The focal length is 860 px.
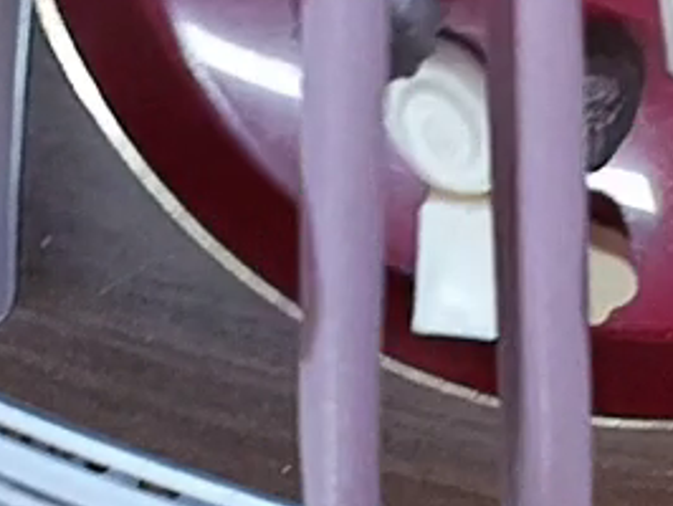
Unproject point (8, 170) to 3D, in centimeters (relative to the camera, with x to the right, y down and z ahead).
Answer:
(-9.2, -2.1, 22.9)

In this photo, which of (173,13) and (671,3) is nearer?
(671,3)

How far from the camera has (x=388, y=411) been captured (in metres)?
0.255

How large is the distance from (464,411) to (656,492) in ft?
0.231

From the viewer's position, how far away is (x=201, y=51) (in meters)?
0.201

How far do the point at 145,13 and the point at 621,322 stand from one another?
5.68 inches

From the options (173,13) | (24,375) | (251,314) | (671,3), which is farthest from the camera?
(24,375)

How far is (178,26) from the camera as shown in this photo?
199mm

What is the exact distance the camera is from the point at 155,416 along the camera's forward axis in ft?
0.902

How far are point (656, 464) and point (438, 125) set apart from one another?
0.136m

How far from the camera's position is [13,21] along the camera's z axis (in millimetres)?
202

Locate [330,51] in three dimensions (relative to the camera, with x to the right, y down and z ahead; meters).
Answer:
(-0.001, -0.015, 0.062)

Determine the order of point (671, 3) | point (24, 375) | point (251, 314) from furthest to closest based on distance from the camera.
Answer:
point (24, 375) > point (251, 314) > point (671, 3)

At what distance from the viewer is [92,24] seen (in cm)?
18.4

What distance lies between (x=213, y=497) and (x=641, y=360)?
0.154 metres

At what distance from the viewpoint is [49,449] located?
295mm

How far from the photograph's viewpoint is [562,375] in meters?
0.064

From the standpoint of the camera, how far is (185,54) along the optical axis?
0.202m

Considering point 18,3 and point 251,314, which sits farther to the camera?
point 251,314

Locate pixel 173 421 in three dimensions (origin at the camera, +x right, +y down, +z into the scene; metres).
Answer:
(-0.053, 0.055, 0.274)

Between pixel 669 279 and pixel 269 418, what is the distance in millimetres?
128

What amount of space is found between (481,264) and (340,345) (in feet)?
0.453
